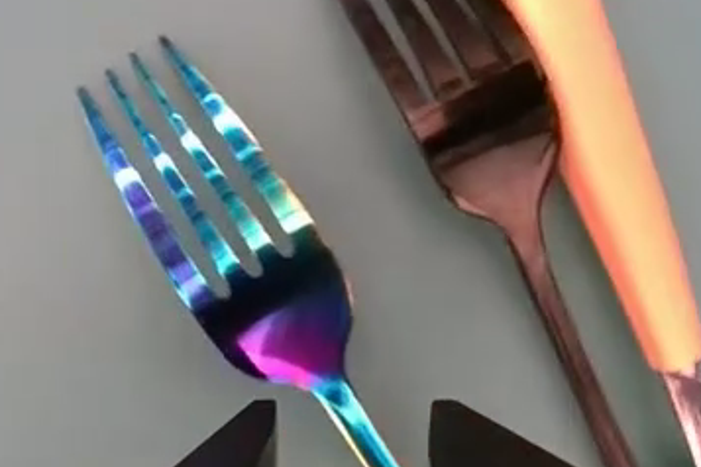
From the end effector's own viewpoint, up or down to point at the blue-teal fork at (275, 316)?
up

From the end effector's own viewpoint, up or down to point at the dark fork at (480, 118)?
up

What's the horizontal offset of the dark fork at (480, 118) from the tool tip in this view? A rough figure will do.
0.02 m right

